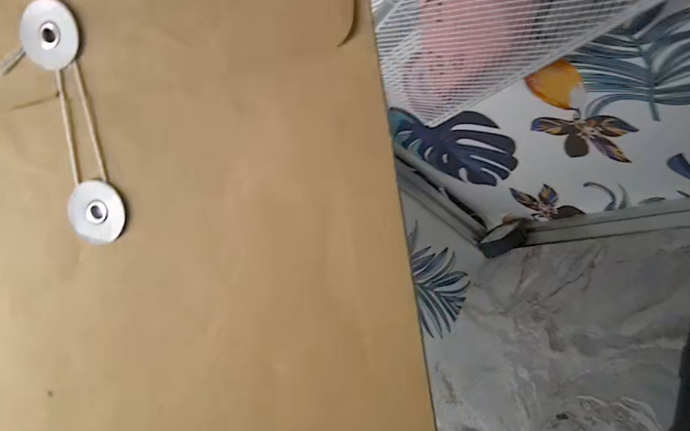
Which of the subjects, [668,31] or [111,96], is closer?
[111,96]

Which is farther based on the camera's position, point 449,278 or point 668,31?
point 449,278

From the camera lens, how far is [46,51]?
8.02 inches

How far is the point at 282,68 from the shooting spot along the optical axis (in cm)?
18.2

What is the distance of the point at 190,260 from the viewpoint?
0.693 feet

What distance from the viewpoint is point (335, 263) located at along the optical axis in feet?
0.643

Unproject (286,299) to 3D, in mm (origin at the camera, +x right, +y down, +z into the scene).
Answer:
(-22, 29, 205)

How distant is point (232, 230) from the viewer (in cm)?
20.3

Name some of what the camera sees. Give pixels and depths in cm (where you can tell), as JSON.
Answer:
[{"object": "bag", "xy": [178, 286], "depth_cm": 21.6}, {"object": "white string", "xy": [68, 127]}]

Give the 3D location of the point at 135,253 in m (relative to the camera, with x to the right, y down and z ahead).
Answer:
(-0.084, 0.014, 0.217)

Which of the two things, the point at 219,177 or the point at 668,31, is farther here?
the point at 668,31

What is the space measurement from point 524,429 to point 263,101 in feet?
1.967

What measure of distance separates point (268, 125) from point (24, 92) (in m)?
0.102

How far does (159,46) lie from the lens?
191 mm

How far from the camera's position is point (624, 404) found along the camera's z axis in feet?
1.856

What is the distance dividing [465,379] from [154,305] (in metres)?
0.670

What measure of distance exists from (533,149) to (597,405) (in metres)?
0.319

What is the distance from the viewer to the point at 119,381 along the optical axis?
9.24 inches
